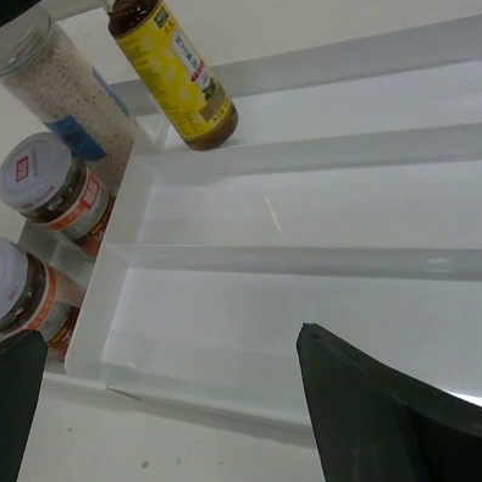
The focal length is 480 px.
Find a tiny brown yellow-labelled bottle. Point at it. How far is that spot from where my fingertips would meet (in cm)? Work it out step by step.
Where the fingertips would meet: pixel (170, 337), depth ≈ 14.9 cm
Tiny brown yellow-labelled bottle: pixel (193, 99), depth ≈ 32.7 cm
Forward = object depth - fingertip depth = 32.7 - 14.9 = 17.8 cm
Right of the fingertips ≈ 1.0 cm
Down from the fingertips ≈ -13.9 cm
Distance = √(forward² + right² + down²) = √(17.8² + 1.0² + (-13.9)²) = 22.6 cm
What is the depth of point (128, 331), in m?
0.359
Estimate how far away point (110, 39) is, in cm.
54.5
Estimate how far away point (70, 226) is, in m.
0.360
